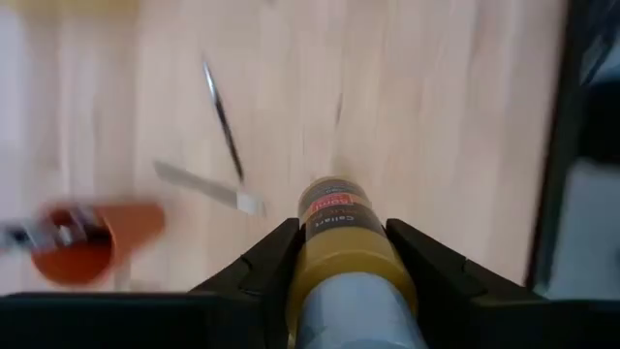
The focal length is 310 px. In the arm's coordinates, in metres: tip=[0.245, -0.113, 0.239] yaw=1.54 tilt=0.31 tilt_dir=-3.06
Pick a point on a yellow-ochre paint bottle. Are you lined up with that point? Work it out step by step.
Yellow-ochre paint bottle: at (347, 246)
Going straight down, the gripper lands at: (341, 232)
Gap right in the image: about -0.001 m
Gap up in the image: about 0.004 m
Image right, in the arm's axes = (cos(yaw), sin(yaw)) = (cos(1.54), sin(1.54)) = (0.031, 1.000)
Image up, in the arm's axes = (-sin(yaw), cos(yaw)) = (-1.000, 0.031)
Move = gap right * image right + gap up * image up = -0.001 * (0.031, 1.000) + 0.004 * (-1.000, 0.031) = (-0.004, -0.001) m
New position = tip + move = (0.245, -0.113) + (-0.004, -0.001) = (0.241, -0.114) m
Length of the move = sqrt((-0.004)^2 + (-0.001)^2) = 0.004 m
Lined up (within 0.02 m)? 0.004 < 0.02, so yes
